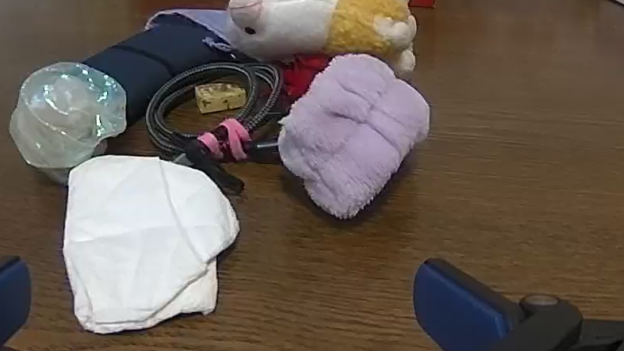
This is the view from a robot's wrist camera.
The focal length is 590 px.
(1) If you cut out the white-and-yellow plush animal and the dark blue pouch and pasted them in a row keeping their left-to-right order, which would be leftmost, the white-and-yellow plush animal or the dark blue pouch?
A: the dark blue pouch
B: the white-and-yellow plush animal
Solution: A: the dark blue pouch
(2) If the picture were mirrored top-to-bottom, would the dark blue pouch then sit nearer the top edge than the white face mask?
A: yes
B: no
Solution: B: no
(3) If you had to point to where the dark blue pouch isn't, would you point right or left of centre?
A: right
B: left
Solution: A: right
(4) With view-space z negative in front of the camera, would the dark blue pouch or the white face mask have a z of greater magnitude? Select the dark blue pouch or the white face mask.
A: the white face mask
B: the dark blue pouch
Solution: B: the dark blue pouch
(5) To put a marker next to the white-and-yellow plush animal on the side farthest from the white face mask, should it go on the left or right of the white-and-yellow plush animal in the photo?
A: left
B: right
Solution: B: right
